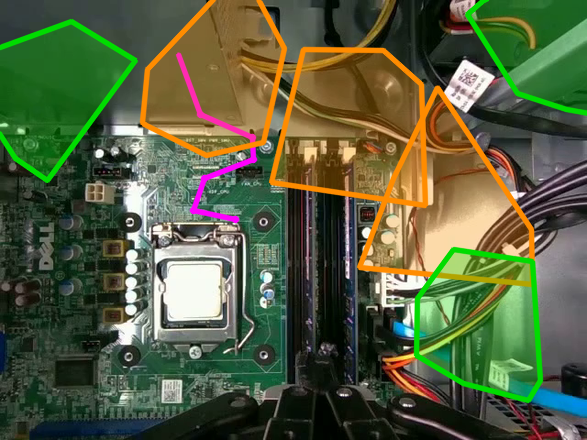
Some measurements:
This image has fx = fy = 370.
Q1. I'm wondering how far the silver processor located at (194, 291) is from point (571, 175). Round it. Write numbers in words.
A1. nineteen centimetres

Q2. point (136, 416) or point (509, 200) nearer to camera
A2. point (136, 416)

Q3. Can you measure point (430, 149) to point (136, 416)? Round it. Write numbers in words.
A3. twenty-two centimetres

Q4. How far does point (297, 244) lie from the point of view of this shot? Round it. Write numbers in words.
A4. twenty-one centimetres

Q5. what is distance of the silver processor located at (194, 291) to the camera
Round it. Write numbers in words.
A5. twenty centimetres

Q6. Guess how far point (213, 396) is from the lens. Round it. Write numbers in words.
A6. twenty centimetres

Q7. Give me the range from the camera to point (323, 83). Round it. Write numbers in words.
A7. twenty-two centimetres

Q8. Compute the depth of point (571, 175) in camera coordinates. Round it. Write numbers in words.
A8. fifteen centimetres

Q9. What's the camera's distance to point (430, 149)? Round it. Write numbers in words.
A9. twenty centimetres

